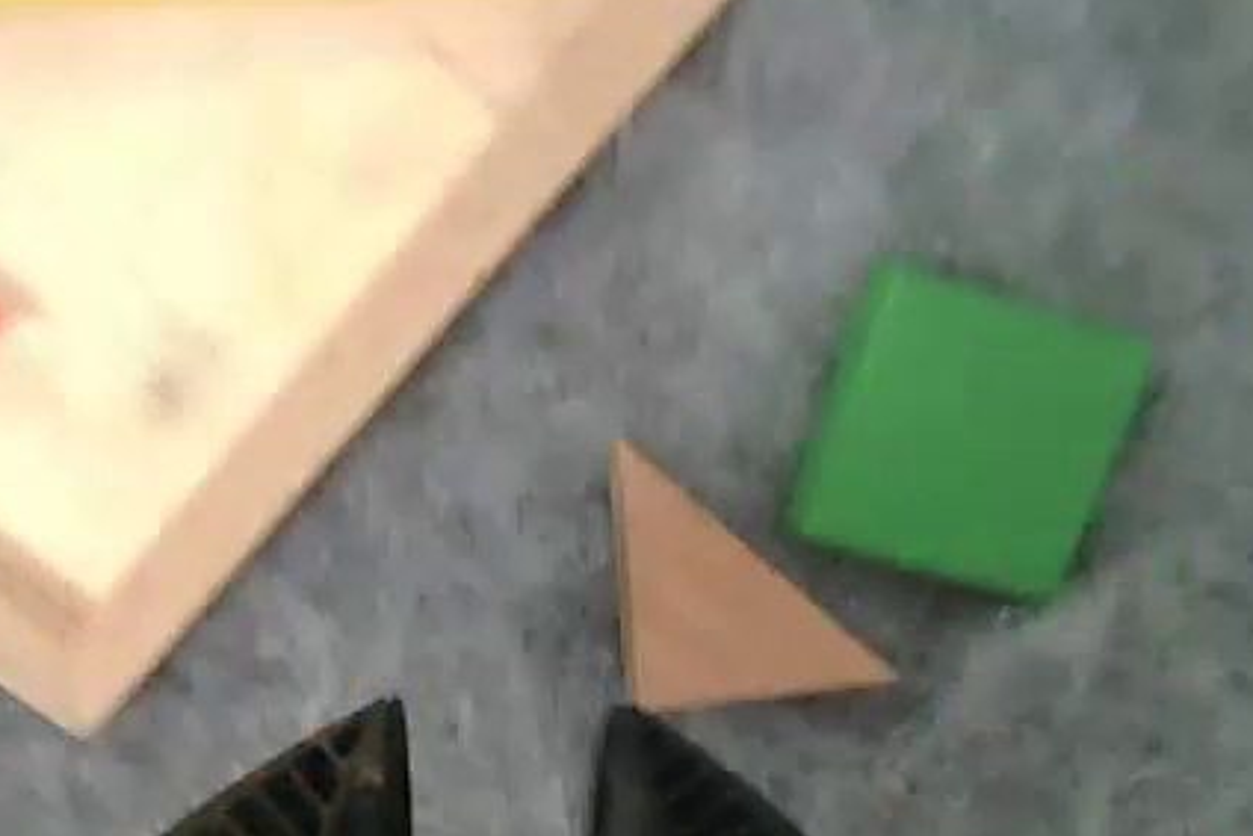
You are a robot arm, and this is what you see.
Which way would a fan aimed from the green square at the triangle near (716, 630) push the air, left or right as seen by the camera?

left

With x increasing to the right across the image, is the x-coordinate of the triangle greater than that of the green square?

no

